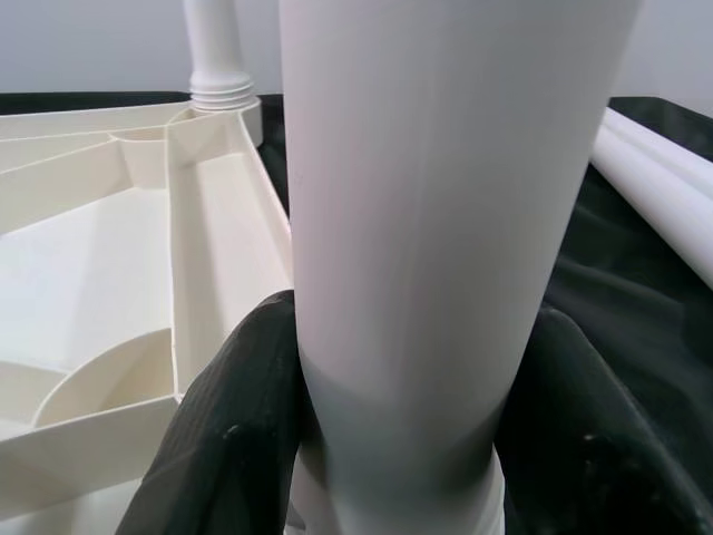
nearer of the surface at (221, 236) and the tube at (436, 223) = tube at (436, 223)
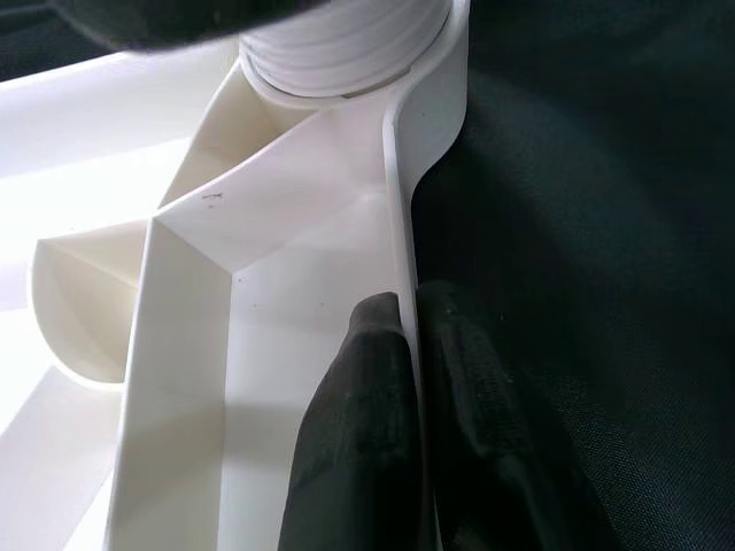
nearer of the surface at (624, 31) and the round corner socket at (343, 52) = round corner socket at (343, 52)
